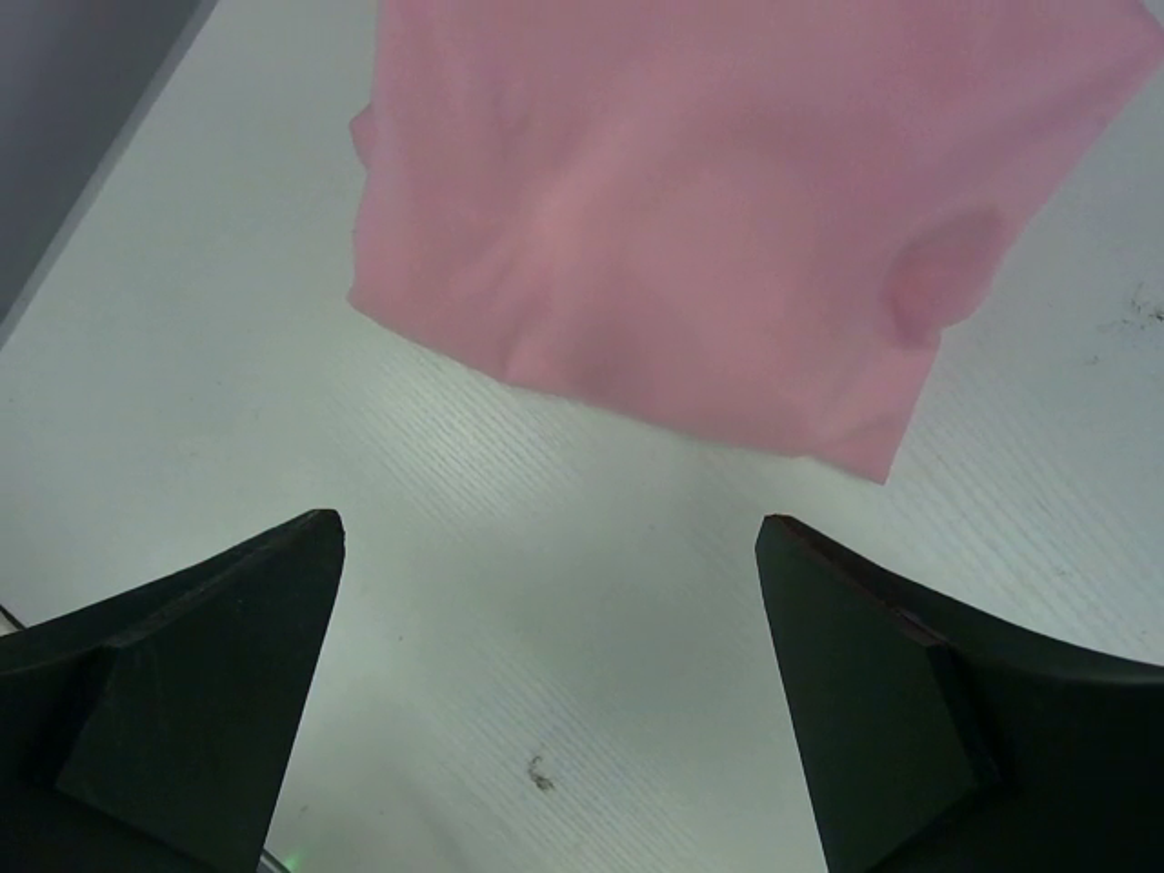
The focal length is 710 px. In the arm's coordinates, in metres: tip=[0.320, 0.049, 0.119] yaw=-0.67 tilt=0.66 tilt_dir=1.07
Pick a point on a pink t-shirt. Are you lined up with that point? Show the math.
Pink t-shirt: pixel (728, 220)
Going straight down, the gripper lands at: (600, 427)
Gap right in the picture ≈ 0.041 m
Gap up in the picture ≈ 0.069 m
Picture right, in the arm's axes = (cos(yaw), sin(yaw)) = (cos(-0.67), sin(-0.67)) = (0.784, -0.621)
Picture up, in the arm's axes = (-sin(yaw), cos(yaw)) = (0.621, 0.784)
Move = gap right × picture right + gap up × picture up = 0.041 × (0.784, -0.621) + 0.069 × (0.621, 0.784) = (0.075, 0.029) m
Goal = tip + move = (0.320, 0.049) + (0.075, 0.029) = (0.395, 0.078) m
Distance to move = √(0.075² + 0.029²) = 0.080 m
Lined up (within 0.02 m)? 0.080 ≥ 0.02, so no
